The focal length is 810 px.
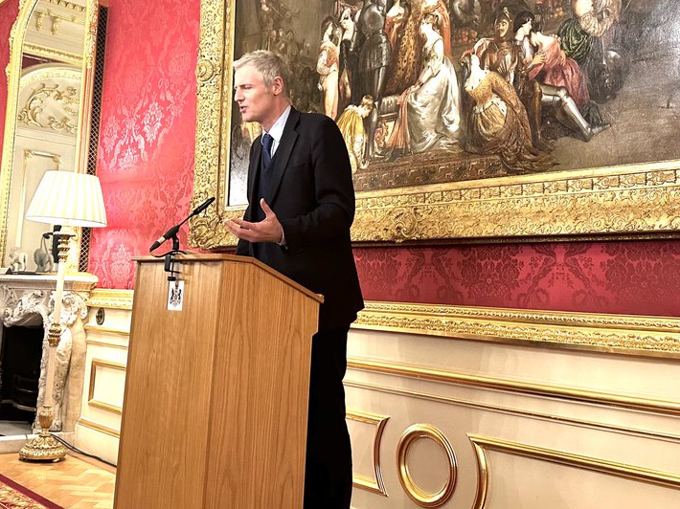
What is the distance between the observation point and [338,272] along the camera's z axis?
94.5 inches

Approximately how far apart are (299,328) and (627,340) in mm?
974

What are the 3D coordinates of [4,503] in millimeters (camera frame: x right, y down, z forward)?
(-1515, 1124, 3615)

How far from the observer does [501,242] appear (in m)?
2.81

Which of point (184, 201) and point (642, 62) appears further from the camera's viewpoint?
point (184, 201)

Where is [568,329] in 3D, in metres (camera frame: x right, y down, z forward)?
(0.71, 0.23, 2.61)

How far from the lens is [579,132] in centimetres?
263

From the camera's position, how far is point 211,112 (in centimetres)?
414

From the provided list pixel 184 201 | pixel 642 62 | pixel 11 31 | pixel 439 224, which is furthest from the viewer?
pixel 11 31

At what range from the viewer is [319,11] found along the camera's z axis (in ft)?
11.7

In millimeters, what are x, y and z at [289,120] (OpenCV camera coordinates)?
(-157, -419, 2478)

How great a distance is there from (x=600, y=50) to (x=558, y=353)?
3.18 ft

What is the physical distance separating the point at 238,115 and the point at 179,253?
197cm

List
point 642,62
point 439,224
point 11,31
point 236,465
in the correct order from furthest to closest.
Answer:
1. point 11,31
2. point 439,224
3. point 642,62
4. point 236,465

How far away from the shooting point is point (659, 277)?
8.08ft

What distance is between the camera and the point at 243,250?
2539mm

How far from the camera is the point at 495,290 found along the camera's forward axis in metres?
2.85

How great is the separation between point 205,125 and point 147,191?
787 millimetres

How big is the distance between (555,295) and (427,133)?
31.2 inches

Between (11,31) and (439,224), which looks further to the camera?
(11,31)

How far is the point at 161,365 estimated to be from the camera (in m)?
2.24

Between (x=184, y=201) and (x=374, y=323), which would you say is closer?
(x=374, y=323)

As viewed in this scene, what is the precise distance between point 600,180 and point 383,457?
51.3 inches
